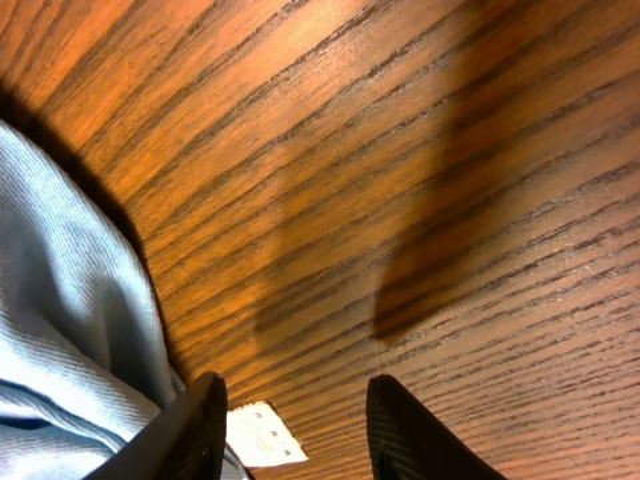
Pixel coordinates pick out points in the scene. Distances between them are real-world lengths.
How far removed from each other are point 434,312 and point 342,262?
2.4 cm

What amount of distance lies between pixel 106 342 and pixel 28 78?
0.230 feet

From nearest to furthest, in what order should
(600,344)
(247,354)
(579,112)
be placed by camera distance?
(579,112), (600,344), (247,354)

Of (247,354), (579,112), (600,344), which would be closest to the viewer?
(579,112)

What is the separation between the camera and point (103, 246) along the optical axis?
0.105 meters

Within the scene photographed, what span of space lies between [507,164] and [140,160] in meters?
0.076

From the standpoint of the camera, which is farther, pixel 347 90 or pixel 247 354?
pixel 247 354

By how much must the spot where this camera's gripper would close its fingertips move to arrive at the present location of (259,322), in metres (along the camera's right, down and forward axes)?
(-0.010, -0.013, 0.017)

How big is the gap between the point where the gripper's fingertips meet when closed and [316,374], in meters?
0.021

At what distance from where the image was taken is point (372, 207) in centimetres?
8.9

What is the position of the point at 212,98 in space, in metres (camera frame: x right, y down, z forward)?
(-0.022, -0.028, 0.085)

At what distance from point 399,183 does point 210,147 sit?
40 millimetres

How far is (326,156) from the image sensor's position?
86mm

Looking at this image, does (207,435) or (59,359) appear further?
(59,359)

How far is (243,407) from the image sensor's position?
0.129m

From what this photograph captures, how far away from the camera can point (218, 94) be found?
84 millimetres

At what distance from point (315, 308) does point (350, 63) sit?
5.6 cm

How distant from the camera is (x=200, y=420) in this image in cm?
7.2

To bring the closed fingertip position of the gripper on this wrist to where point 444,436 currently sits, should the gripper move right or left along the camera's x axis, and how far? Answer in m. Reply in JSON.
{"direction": "right", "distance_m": 0.024}

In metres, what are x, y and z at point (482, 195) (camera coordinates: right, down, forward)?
(0.030, -0.008, 0.083)

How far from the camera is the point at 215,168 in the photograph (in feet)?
0.304

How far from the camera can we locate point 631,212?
0.079 meters

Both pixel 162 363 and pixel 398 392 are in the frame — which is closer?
pixel 398 392

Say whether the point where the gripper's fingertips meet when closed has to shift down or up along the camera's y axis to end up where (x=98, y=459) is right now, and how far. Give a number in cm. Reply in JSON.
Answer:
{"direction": "down", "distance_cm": 3.0}

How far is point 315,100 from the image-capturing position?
8.1cm

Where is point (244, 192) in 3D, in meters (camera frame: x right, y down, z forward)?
(-0.017, -0.010, 0.094)

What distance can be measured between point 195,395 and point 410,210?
0.054 m
